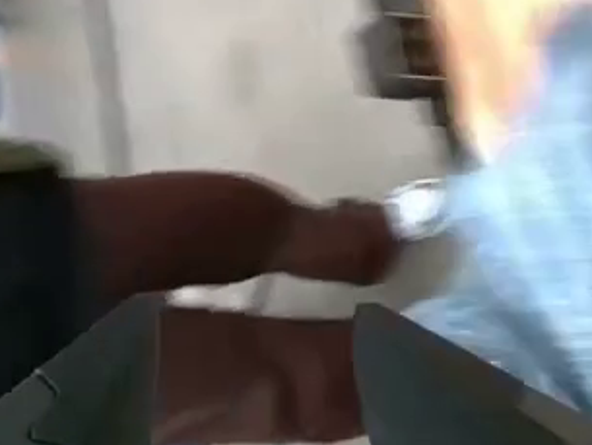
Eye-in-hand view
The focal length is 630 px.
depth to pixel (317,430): 99.3 centimetres.
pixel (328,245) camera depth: 117.8 centimetres.
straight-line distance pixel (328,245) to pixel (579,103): 95.1 centimetres.
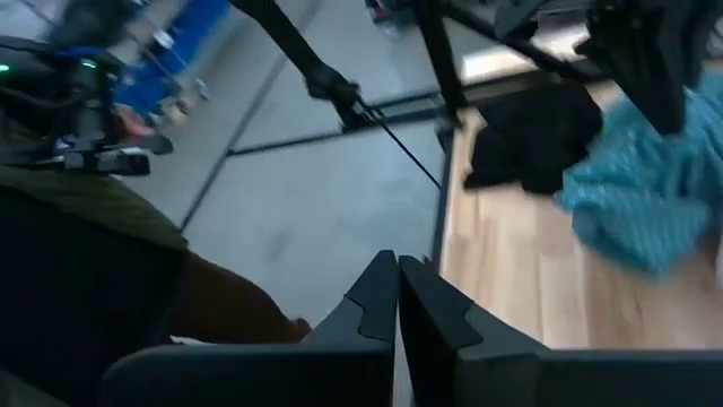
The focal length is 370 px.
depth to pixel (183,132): 319.6 centimetres.
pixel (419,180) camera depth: 168.8 centimetres.
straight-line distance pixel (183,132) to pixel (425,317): 356.6 centimetres.
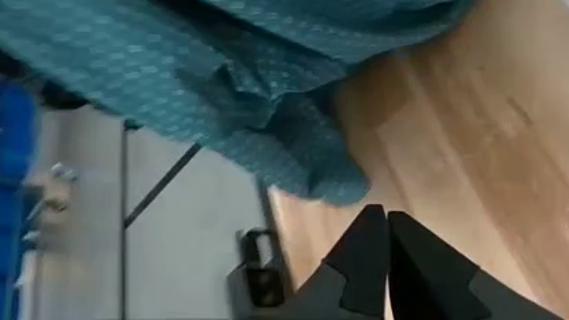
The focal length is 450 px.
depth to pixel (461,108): 30.9 centimetres.
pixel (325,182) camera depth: 34.7 centimetres.
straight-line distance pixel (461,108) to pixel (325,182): 11.7 centimetres.
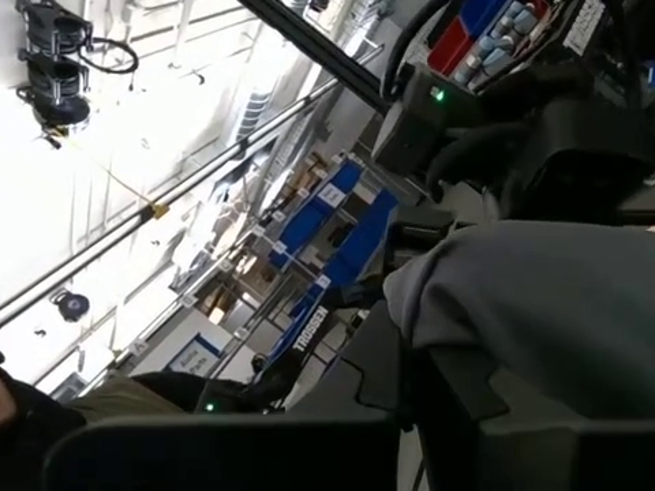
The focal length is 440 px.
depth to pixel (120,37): 305.4 centimetres.
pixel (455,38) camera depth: 389.3 centimetres.
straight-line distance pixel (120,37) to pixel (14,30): 73.7 centimetres.
